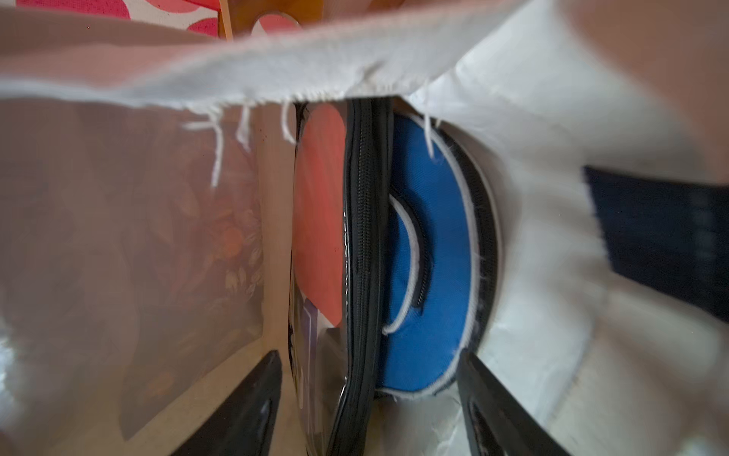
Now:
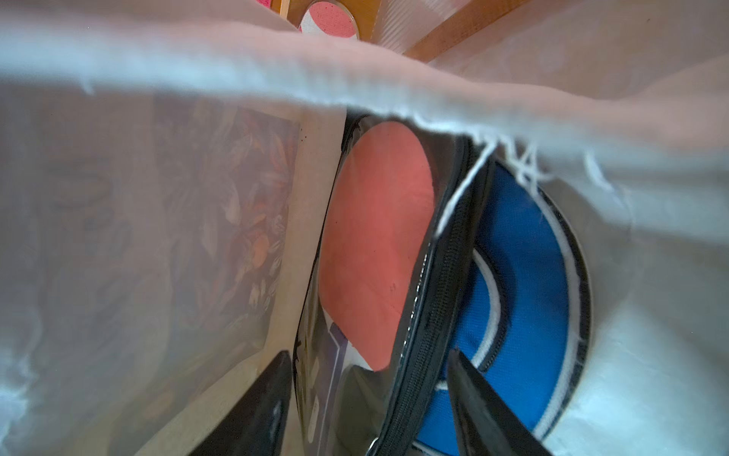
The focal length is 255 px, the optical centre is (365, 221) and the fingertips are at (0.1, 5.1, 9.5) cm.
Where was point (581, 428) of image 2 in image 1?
[503, 336]
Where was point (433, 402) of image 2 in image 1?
[384, 342]
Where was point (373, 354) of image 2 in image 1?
[332, 313]
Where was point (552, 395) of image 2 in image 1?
[467, 311]
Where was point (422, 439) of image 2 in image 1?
[390, 384]
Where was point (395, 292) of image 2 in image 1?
[337, 253]
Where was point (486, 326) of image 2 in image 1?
[410, 265]
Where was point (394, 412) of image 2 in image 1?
[352, 355]
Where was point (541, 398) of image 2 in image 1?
[461, 316]
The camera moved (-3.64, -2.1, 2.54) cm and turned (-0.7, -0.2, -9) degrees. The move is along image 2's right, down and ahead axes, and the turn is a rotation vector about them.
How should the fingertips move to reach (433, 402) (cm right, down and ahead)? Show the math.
Same point in image 1: (384, 342)
Lens distortion: small
Without the rotation = (384, 342) rotated by (0.7, 0.2, 9) degrees = (366, 340)
Shift in x = 366 - 433 = -67 px
Pixels from centre = 366 - 365 = 1 px
Depth = (focal length · move right - pixels from centre · move ahead) / shift = (255 · (-3.64) - 1 · 2.54) / (-67) = (-928.2 - 2.54) / (-67) = -930.74 / (-67) = 13.9 cm
Right of the camera ≈ 3.7 cm
Down from the camera ≈ 9.2 cm
From the fingertips = (right, down, depth) - fingertips = (3.7, 9.2, 13.9) - (0.1, 5.1, 9.5) = (3.6, 4.1, 4.4) cm
Between the fingers? no
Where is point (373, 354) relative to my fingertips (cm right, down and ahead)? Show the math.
Same point in image 1: (332, 313)
Lens distortion: small
Without the rotation = (332, 313) rotated by (0.7, 0.2, 9) degrees = (319, 303)
Shift in x = 319 - 373 = -54 px
Pixels from centre = 319 - 365 = -46 px
Depth = (focal length · move right - pixels from centre · move ahead) / shift = (255 · (-3.64) - (-46) · 2.54) / (-54) = (-928.2 - (-116.84)) / (-54) = -811.36 / (-54) = 15.0 cm
Right of the camera ≈ 0.4 cm
Down from the camera ≈ 7.3 cm
From the fingertips = (right, down, depth) - fingertips = (0.4, 7.3, 15.0) - (0.1, 5.1, 9.5) = (0.3, 2.2, 5.5) cm
Between the fingers? no
